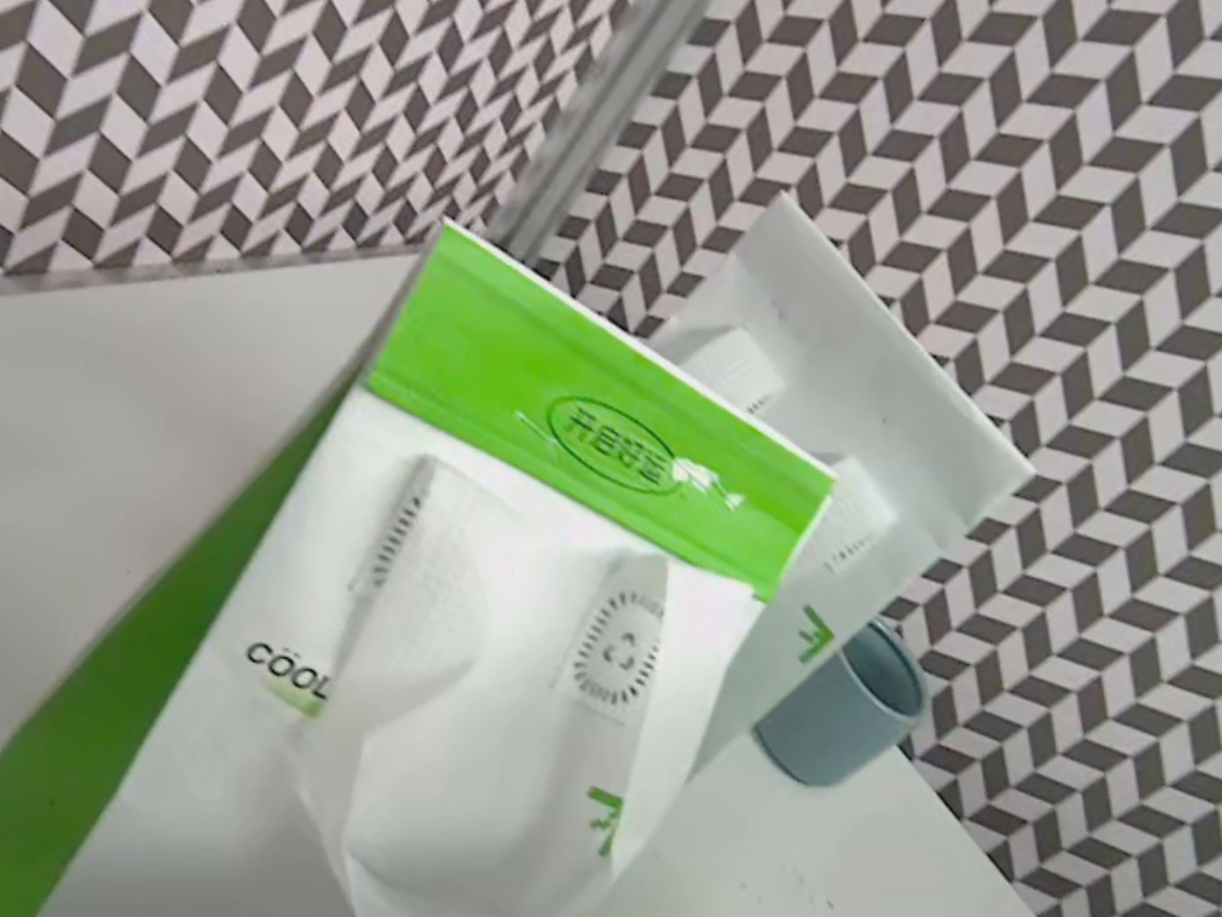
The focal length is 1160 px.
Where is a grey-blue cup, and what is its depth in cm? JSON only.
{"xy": [846, 716], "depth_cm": 60.8}
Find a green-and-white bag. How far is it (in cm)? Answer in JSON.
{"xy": [338, 780], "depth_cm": 24.5}
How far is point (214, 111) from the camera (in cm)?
55.0
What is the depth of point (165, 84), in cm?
51.6
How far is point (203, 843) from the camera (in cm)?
25.7
